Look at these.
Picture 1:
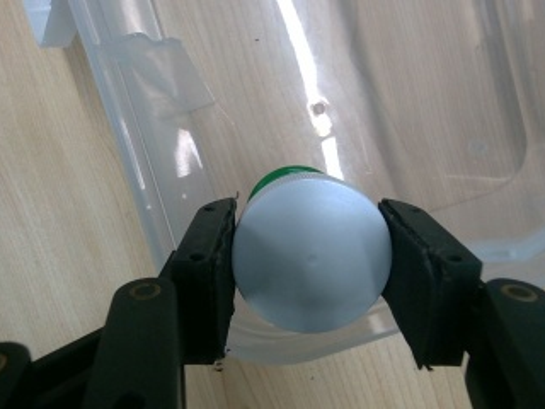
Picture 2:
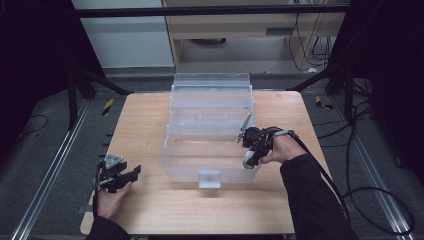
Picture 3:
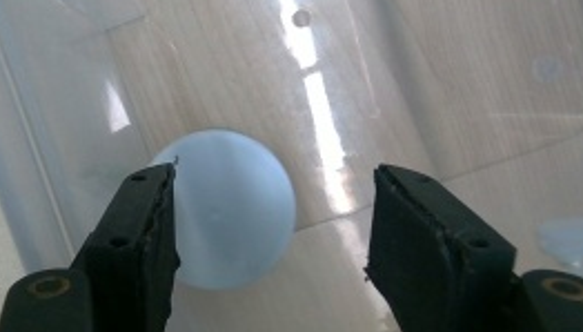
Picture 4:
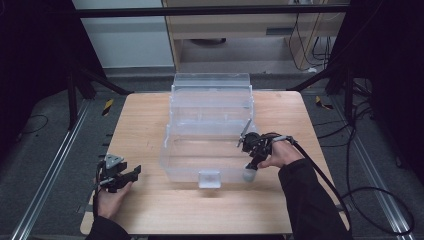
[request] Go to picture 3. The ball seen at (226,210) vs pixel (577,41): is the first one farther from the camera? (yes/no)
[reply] No
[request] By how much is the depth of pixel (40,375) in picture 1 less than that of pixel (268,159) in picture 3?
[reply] 104 mm
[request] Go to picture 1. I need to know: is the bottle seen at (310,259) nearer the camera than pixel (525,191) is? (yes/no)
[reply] Yes
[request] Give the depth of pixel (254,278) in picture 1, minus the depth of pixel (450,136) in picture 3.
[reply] -96 mm
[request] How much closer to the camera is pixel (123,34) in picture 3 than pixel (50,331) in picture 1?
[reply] 41 mm
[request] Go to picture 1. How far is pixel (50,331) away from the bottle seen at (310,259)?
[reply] Approx. 188 mm
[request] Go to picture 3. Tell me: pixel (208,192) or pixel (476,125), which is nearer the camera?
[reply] Pixel (208,192)
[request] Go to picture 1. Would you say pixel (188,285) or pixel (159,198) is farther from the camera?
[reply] Pixel (159,198)
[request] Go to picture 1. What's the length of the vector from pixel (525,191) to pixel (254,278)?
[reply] Approx. 192 mm
